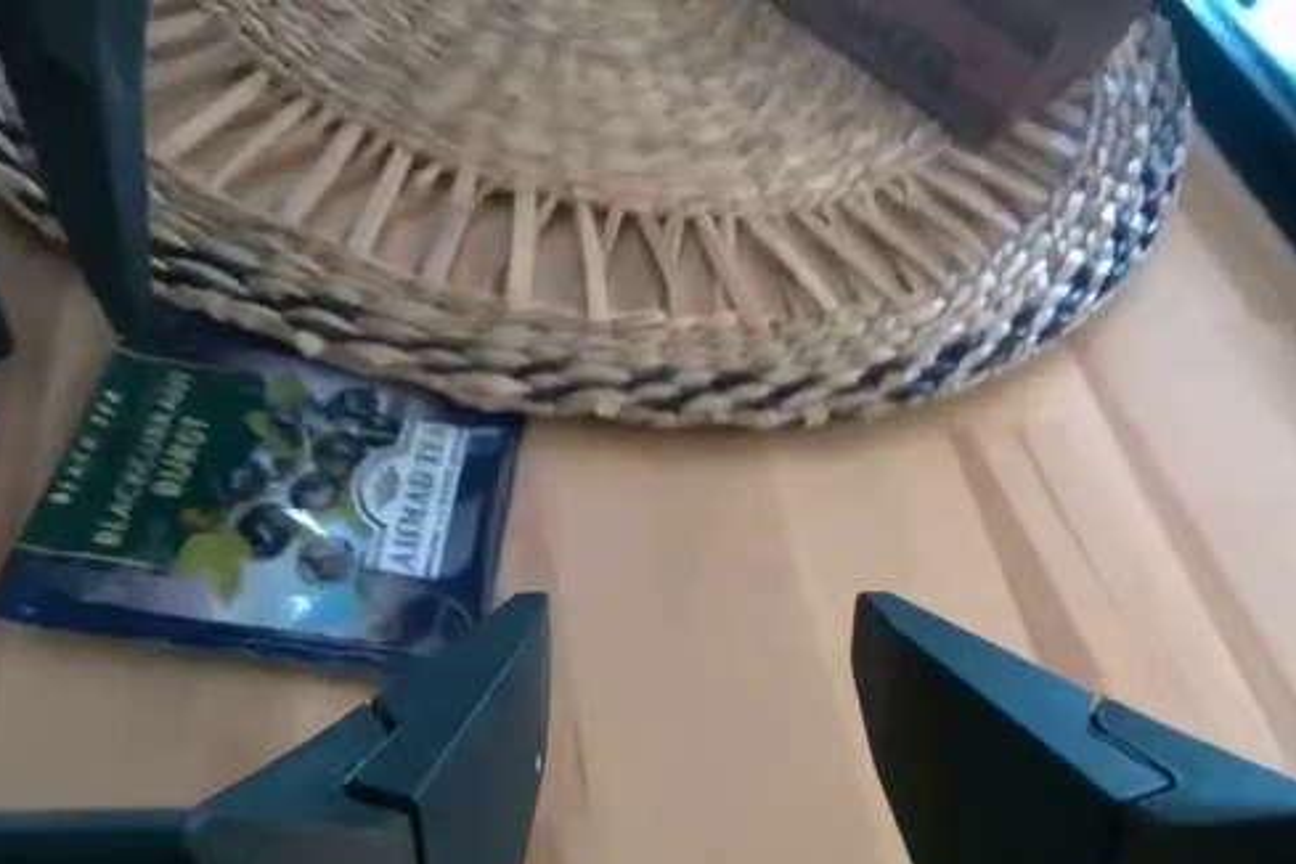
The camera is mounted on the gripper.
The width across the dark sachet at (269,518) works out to 75 mm.
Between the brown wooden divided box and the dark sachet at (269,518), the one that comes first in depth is the dark sachet.
